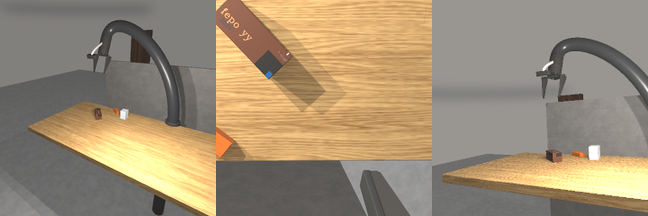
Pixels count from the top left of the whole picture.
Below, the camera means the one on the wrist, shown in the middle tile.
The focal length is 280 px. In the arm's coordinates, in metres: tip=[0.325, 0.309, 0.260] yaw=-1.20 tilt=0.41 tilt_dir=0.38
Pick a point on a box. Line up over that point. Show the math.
Box: at (251, 37)
Going straight down, the gripper lands at: (278, 84)
Error right in the image ~ -0.029 m
Error up in the image ~ 0.063 m
Image right, in the arm's axes = (cos(yaw), sin(yaw)) = (cos(-1.20), sin(-1.20)) = (0.362, -0.932)
Image up, in the arm's axes = (-sin(yaw), cos(yaw)) = (0.932, 0.362)
Move = error right * image right + error up * image up = -0.029 * (0.362, -0.932) + 0.063 * (0.932, 0.362) = (0.048, 0.050) m
Goal = tip + move = (0.325, 0.309) + (0.048, 0.050) = (0.373, 0.359) m
Length of the move = sqrt(0.048**2 + 0.050**2) = 0.069 m
Lined up already (within 0.02 m)? 0.069 >= 0.02, so no
